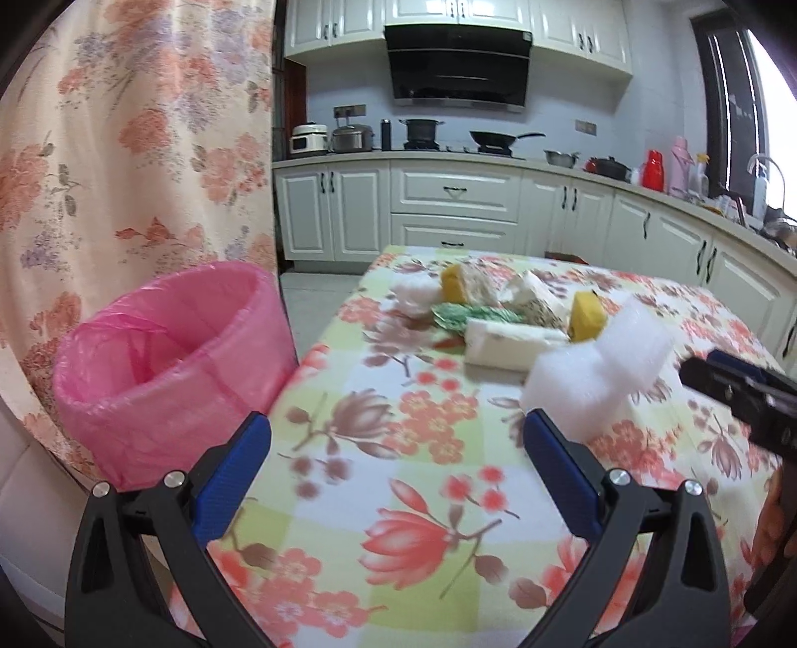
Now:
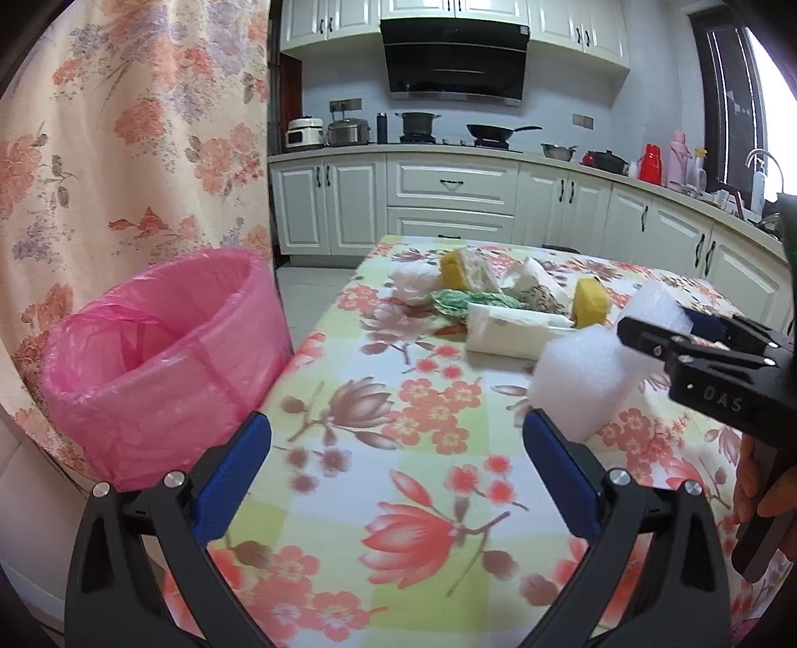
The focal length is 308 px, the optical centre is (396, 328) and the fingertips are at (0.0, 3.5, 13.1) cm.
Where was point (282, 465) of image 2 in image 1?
[287, 473]
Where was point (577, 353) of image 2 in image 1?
[568, 367]
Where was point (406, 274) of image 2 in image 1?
[408, 287]
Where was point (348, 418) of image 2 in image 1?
[351, 428]
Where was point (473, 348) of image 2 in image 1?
[472, 361]
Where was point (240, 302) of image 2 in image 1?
[248, 318]
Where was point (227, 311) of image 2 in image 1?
[236, 328]
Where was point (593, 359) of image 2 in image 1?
[584, 373]
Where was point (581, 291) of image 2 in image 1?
[577, 305]
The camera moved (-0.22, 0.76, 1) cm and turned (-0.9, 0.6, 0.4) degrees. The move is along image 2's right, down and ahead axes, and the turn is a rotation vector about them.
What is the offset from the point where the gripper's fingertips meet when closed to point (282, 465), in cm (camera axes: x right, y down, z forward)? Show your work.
Match in image 1: (287, 473)
Lens distortion: too large to triangulate
Estimated depth ≈ 17.2 cm
Right of the camera ≈ -7.3 cm
Down from the camera ≈ 8.7 cm
From the fingertips = (right, down, depth) - fingertips = (-7.3, 8.7, 17.2) - (0.0, 3.5, 13.1) = (-7.3, 5.2, 4.1) cm
Between the fingers? no
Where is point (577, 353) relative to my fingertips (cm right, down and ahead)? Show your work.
Match in image 1: (568, 367)
Lens distortion: too large to triangulate
Estimated depth ≈ 16.3 cm
Right of the camera ≈ 10.9 cm
Down from the camera ≈ 1.5 cm
From the fingertips = (right, down, depth) - fingertips = (10.9, 1.5, 16.3) - (0.0, 3.5, 13.1) = (10.9, -2.0, 3.2) cm
Between the fingers? no
